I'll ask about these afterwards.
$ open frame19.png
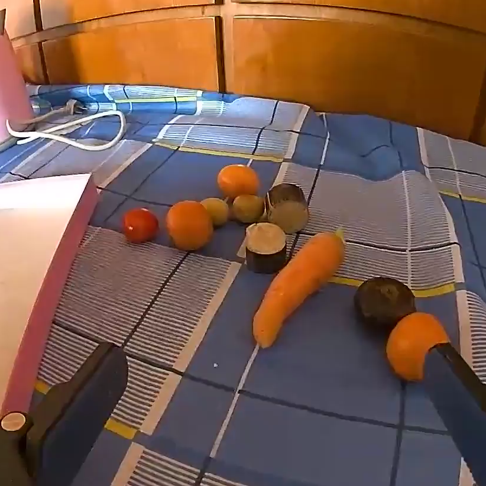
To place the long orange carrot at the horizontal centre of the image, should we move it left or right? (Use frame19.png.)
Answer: left
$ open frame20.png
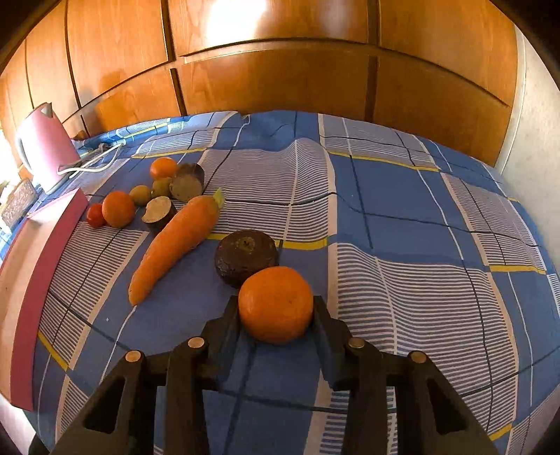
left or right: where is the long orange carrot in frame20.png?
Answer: left
